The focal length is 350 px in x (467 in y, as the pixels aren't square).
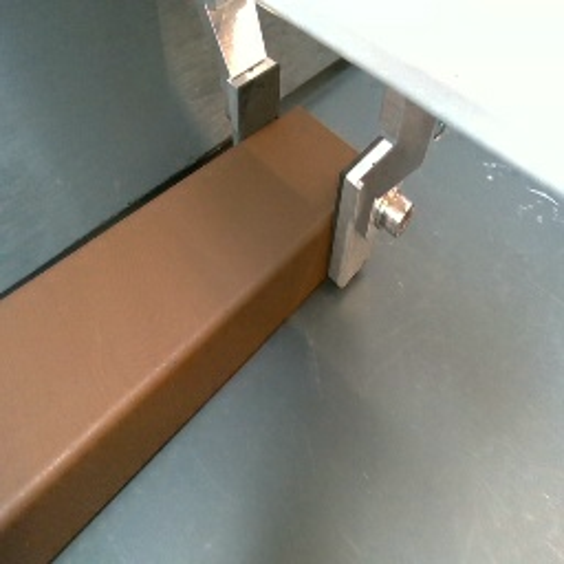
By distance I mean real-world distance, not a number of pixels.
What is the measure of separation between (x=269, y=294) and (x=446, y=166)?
4.86 inches

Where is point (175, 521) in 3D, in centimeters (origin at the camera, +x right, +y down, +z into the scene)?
(-2.9, 5.1, 9.9)

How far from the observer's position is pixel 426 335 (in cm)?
13.2

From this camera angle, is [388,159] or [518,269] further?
[518,269]

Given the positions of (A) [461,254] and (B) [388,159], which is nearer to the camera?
(B) [388,159]

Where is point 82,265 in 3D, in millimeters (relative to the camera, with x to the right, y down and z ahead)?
(-66, -5, 117)

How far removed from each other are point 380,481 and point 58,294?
0.111 m

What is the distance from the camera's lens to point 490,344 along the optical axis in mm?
130

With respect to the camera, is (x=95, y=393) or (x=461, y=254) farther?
(x=461, y=254)

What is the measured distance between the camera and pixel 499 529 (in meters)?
0.100

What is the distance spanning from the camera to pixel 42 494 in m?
0.086

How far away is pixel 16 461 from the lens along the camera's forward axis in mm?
86

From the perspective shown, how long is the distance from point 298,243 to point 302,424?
0.157ft

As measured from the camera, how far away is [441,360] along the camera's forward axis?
0.127 meters

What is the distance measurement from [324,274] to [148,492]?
8.9cm

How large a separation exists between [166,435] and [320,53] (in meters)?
0.189

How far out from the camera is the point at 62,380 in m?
0.098

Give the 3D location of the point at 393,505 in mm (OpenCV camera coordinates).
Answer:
(35, 50, 102)

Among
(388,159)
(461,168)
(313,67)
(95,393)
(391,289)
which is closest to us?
(95,393)

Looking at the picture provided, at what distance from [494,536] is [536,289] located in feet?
0.277

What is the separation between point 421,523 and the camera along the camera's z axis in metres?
0.100

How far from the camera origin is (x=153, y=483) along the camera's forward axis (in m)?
0.104

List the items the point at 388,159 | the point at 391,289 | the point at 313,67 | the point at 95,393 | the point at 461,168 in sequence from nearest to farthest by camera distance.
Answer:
the point at 95,393 < the point at 388,159 < the point at 391,289 < the point at 461,168 < the point at 313,67
